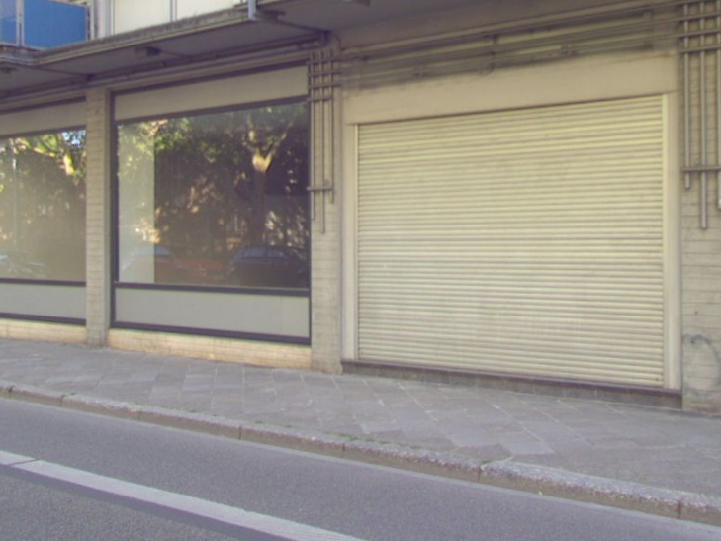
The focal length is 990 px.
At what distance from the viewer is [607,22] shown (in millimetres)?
8613

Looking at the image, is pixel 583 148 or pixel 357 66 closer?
pixel 583 148

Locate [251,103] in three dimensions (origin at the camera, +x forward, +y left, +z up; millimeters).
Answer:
(11213, 1250, 1874)

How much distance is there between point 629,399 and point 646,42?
2.94 m

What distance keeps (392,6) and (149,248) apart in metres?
5.61

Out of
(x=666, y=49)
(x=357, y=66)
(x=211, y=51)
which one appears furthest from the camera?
(x=211, y=51)

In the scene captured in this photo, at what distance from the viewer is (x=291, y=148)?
67.5 feet

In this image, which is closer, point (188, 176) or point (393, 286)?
point (393, 286)

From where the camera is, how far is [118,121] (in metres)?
12.8

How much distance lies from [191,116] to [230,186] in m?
8.32

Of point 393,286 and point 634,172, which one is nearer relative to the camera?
point 634,172

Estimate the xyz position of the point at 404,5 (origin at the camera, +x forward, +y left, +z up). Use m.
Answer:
(9.33, -0.41, 2.45)

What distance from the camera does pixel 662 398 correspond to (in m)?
8.45

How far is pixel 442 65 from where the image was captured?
9591mm

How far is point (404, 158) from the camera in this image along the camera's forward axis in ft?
32.8

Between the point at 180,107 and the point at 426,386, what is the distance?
475 centimetres

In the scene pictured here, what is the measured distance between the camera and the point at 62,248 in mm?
17034

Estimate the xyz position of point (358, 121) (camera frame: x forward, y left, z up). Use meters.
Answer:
(10.38, 0.02, 1.54)

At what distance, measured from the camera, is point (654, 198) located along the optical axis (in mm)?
8476

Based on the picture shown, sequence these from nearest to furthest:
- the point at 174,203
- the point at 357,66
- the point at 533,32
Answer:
the point at 533,32 → the point at 357,66 → the point at 174,203

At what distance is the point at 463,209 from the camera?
9.62 meters

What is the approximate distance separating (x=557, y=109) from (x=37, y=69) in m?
6.85

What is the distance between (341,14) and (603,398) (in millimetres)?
4279
